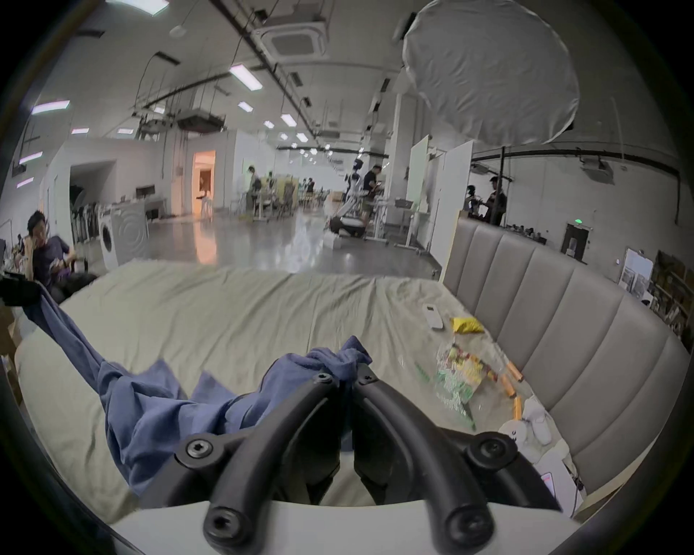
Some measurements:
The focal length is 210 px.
**How far is the point at (441,115) located from the point at (486,408) (m)? Just the number.**
1.24

**Would the point at (441,115) be farther from the viewpoint than the point at (299,216)? Yes or no?**
no

**In terms of depth, which comes first from the camera: the point at (486,408) or the point at (171,246)?**
point at (486,408)

